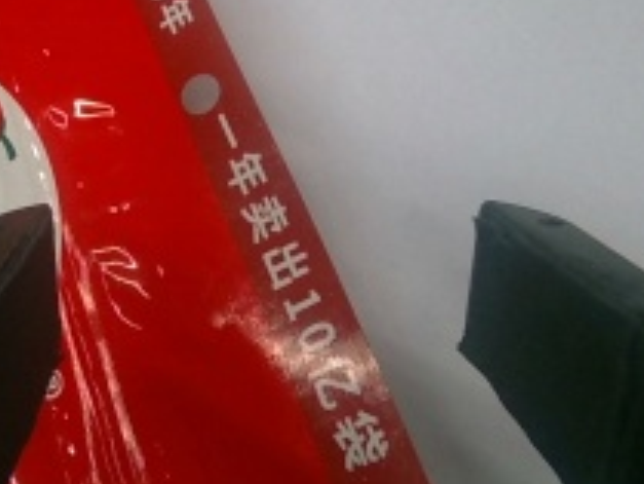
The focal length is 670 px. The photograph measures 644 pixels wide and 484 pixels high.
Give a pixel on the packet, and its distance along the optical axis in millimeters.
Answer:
(66,137), 128 millimeters

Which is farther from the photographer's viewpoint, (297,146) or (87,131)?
(297,146)

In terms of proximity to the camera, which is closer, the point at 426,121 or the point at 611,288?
the point at 611,288

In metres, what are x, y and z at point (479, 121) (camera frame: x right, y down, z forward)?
(0.033, -0.026, 0.152)

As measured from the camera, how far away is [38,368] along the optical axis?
0.086 m

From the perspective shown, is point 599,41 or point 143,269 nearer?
point 143,269

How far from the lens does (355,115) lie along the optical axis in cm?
15.1

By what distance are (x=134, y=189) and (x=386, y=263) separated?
2.04 inches

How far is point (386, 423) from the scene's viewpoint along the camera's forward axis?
11.0cm

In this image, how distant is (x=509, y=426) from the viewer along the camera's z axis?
12.6cm

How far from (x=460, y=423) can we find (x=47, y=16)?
114 millimetres

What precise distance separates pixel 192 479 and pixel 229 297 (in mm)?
32

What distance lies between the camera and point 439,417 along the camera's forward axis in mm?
125

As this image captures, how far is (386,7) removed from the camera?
16.4cm

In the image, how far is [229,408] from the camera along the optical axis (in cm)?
11.5

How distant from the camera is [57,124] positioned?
0.128 metres

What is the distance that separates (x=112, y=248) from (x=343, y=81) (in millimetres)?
67

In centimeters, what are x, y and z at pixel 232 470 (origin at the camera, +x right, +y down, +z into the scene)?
(-1.5, 3.8, 11.4)
